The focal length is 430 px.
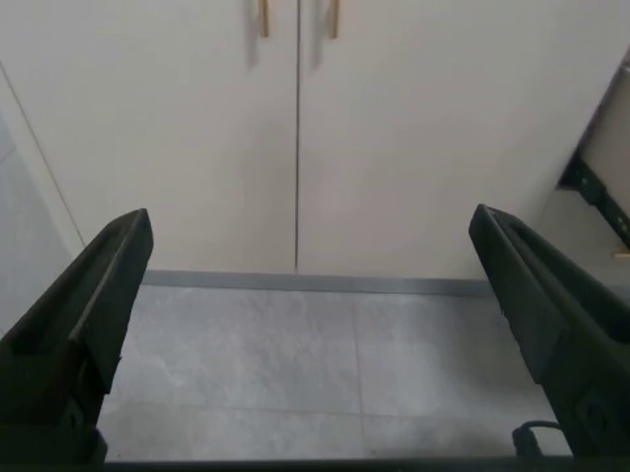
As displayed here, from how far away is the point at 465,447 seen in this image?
0.716m

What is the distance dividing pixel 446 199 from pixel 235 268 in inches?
15.96

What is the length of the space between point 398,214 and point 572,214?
0.300 meters

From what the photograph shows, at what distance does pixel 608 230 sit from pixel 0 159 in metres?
0.997

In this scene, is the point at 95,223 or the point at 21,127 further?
the point at 95,223

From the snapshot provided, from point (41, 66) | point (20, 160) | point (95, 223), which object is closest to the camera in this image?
point (41, 66)

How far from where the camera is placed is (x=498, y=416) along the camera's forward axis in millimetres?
758

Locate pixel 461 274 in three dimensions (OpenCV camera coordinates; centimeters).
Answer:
(28.4, 7.7, 85.1)

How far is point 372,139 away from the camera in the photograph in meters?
0.644

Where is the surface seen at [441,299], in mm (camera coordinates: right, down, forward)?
(273, 140, 942)

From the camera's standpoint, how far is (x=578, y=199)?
2.383ft

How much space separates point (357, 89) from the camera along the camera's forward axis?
23.29 inches

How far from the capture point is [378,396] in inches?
30.44

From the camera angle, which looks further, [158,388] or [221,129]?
[158,388]

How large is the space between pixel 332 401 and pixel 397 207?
1.194 feet

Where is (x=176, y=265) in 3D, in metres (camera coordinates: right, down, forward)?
(-0.270, 0.059, 0.809)

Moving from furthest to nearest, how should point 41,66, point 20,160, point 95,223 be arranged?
point 95,223, point 20,160, point 41,66

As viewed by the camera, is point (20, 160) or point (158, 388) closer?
point (20, 160)

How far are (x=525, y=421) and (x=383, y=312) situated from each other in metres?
0.314

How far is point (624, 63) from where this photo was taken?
586 millimetres

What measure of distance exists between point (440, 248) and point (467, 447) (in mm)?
342

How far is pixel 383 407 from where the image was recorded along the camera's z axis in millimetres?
760

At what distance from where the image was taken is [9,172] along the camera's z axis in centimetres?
61.0
